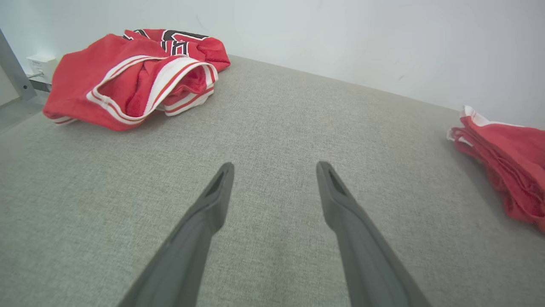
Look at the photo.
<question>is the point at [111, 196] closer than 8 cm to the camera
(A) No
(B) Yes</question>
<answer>(A)</answer>
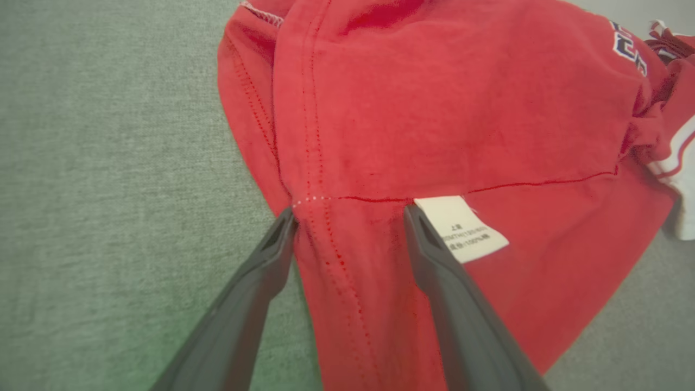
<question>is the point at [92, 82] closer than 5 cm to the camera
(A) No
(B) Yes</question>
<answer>(A)</answer>
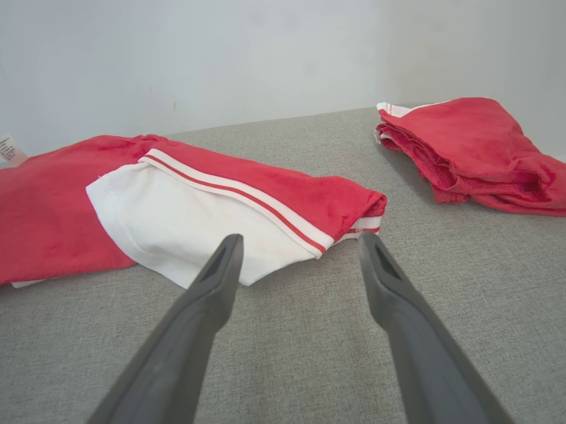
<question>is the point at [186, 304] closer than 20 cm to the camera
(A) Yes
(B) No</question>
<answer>(A)</answer>
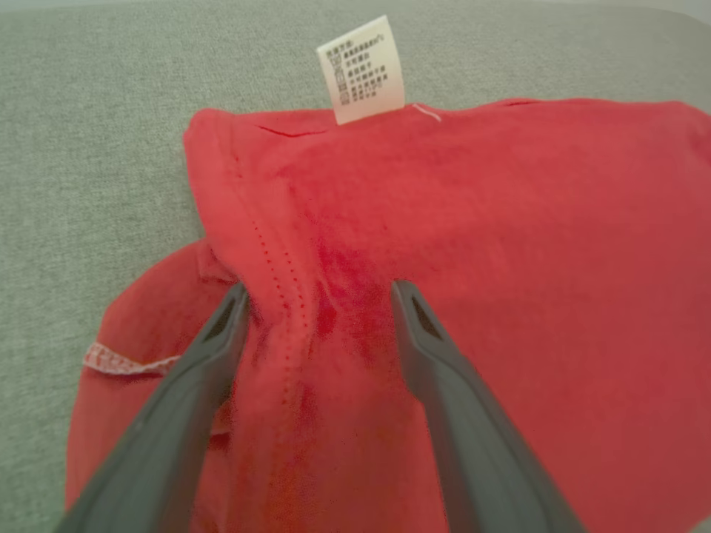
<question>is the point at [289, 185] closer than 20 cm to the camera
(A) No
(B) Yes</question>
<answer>(B)</answer>
